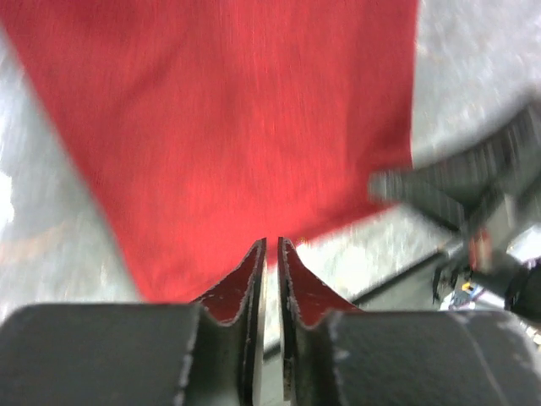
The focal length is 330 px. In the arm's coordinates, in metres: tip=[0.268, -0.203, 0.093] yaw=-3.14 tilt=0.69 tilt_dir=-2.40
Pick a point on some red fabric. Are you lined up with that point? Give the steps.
Red fabric: pixel (222, 124)
Going straight down, the gripper lands at: (203, 184)
Gap right in the image: about 0.016 m
Gap up in the image: about 0.038 m
Image right, in the arm's axes = (cos(yaw), sin(yaw)) = (cos(-3.14), sin(-3.14)) = (-1.000, -0.002)
Image up, in the arm's axes = (-sin(yaw), cos(yaw)) = (0.002, -1.000)
Move = gap right * image right + gap up * image up = 0.016 * (-1.000, -0.002) + 0.038 * (0.002, -1.000) = (-0.016, -0.038) m
Target = tip + move = (0.268, -0.203) + (-0.016, -0.038) = (0.252, -0.241) m
Length of the move = sqrt((-0.016)^2 + (-0.038)^2) = 0.041 m
Lined up (within 0.02 m)? 0.041 >= 0.02, so no
